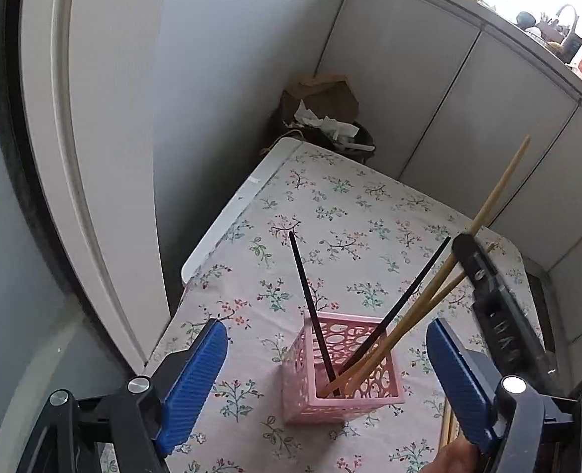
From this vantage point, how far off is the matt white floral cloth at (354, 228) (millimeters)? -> The camera is 467 mm from the matt white floral cloth at (354, 228).
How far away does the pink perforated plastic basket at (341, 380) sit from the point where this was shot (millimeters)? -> 238 mm or so.
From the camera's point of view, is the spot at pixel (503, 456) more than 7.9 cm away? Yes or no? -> no
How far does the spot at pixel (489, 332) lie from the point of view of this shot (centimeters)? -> Close to 10.3 cm.
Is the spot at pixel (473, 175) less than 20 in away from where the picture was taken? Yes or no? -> no
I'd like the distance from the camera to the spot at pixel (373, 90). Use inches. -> About 33.5 in.
